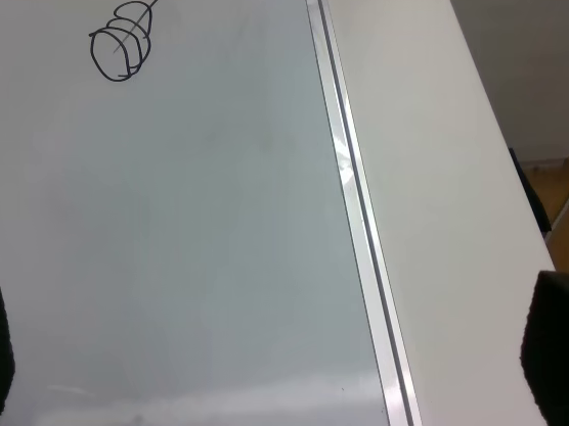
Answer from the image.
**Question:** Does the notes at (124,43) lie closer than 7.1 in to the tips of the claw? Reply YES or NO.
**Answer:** NO

